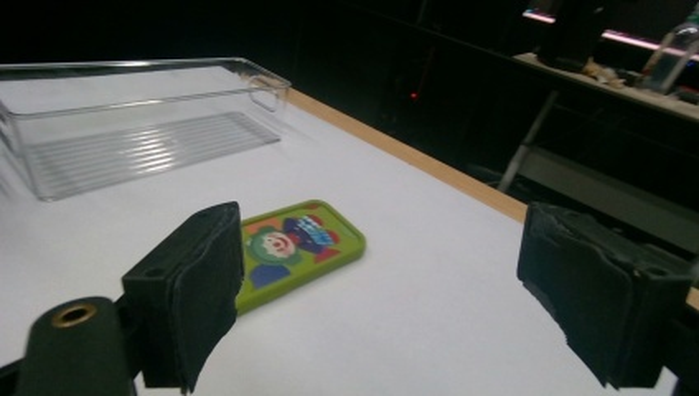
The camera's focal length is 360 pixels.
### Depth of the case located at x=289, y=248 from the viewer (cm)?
28.1 cm

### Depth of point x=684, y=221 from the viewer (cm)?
132.6 cm

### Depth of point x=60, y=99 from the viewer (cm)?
37.5 cm

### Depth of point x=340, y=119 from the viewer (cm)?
60.3 cm

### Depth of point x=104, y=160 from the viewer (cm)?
33.2 cm

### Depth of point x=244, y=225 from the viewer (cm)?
29.4 cm

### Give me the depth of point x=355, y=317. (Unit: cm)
25.5 cm

